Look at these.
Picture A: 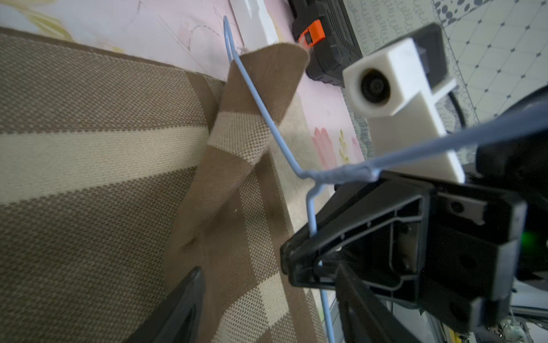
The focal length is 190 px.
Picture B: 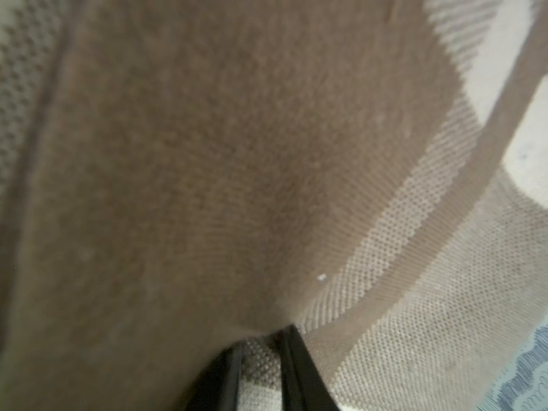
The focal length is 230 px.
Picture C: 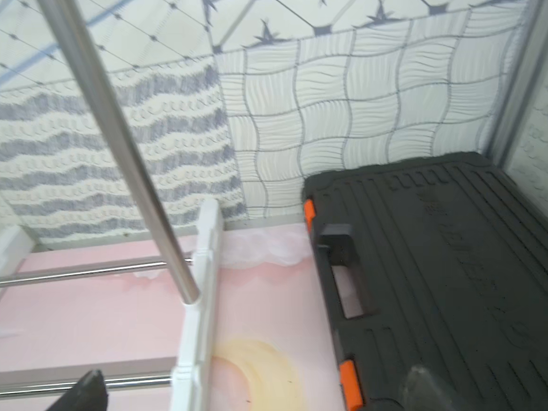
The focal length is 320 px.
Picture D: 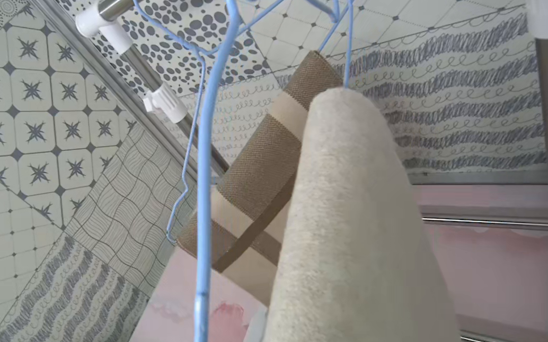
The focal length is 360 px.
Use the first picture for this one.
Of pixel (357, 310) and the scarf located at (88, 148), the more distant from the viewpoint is the scarf located at (88, 148).
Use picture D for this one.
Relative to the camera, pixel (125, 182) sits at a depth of 83.2 centimetres.
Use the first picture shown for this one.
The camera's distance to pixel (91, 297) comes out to 9.9 centimetres.
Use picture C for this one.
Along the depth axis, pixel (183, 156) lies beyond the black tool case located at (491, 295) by 15.9 centimetres.
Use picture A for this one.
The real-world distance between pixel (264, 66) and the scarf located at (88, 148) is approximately 11.9 centimetres.
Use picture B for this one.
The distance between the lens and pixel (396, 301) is 10.6 centimetres.
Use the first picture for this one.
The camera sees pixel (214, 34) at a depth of 25.5 centimetres.
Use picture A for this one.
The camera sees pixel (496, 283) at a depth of 9.3 centimetres.
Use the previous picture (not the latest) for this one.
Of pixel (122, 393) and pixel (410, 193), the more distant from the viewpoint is pixel (410, 193).
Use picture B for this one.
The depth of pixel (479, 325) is 12.0 centimetres.
